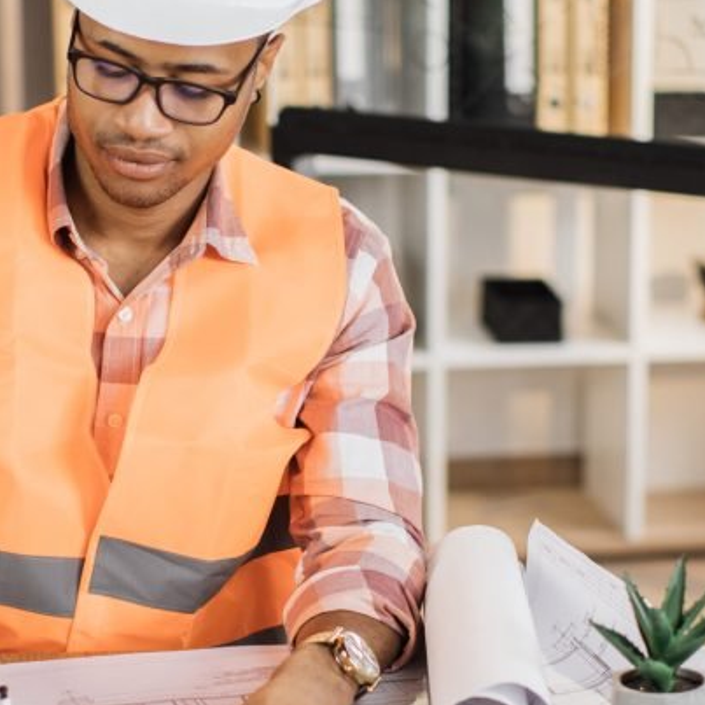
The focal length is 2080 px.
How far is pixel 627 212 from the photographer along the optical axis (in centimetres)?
407

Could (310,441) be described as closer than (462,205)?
Yes

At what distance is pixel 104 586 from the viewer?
65.9 inches

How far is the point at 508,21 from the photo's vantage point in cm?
358

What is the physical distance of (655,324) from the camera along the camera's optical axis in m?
4.29

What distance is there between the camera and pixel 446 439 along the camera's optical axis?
4537mm

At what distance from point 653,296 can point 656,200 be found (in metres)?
0.21

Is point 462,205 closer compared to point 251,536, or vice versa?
point 251,536

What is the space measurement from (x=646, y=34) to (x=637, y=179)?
502 mm

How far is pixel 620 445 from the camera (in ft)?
13.7

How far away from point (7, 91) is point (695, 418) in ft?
5.27

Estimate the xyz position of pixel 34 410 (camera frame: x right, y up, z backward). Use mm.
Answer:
(-257, -47, -1668)

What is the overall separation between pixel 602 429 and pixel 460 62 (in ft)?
3.54

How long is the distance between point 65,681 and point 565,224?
3.00 meters

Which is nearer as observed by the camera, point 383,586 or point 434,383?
point 383,586

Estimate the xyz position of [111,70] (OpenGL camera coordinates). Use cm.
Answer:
(-19, 22, -162)

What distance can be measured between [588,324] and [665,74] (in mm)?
1043

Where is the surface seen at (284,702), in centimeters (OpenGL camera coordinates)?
(-5, -24, -140)

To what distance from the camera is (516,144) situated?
10.4ft

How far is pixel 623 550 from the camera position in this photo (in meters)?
4.17

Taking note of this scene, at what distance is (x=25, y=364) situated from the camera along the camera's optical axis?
1.66 m
